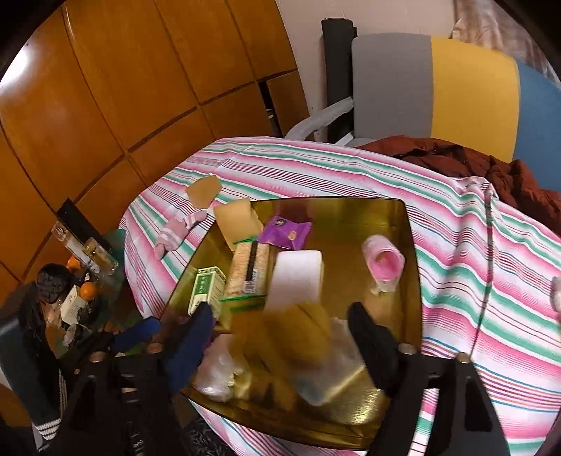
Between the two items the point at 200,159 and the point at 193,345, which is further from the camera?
the point at 200,159

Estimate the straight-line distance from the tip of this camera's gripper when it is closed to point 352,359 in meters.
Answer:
0.088

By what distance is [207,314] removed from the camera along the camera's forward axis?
104 mm

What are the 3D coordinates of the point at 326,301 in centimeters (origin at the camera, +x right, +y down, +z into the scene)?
(5.5, 6.5, 24.3)

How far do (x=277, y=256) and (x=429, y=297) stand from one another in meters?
0.200

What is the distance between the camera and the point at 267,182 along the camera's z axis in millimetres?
445

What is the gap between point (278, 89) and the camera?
101.7cm

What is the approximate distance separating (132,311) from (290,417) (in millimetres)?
365

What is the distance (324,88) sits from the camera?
109.1 cm

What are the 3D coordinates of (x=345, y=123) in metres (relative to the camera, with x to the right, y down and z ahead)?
(0.337, -0.623, 0.934)

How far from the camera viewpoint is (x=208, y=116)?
0.828 metres

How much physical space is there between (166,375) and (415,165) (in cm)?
48.8

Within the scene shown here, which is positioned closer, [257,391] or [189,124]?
[257,391]

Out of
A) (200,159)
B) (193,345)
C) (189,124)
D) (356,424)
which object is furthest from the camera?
(189,124)

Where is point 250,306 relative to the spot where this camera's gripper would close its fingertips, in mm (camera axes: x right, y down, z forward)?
(-38, 38, 133)

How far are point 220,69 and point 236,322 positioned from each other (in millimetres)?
1073

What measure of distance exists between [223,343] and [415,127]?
958 mm

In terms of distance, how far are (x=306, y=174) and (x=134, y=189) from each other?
2.317ft

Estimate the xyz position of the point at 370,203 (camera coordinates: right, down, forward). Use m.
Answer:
(0.120, -0.056, 0.263)

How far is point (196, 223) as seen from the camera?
1.395ft

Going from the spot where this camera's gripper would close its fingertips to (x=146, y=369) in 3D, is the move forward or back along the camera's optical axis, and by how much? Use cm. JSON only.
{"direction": "back", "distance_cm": 6.6}

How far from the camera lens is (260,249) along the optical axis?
11.76 inches

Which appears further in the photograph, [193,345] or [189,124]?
[189,124]

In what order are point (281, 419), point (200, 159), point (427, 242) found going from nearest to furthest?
point (281, 419) < point (427, 242) < point (200, 159)

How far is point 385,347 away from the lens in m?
0.074

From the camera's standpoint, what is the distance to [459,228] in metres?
0.244

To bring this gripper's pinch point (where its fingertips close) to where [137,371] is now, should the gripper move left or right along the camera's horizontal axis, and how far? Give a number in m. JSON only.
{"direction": "left", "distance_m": 0.058}
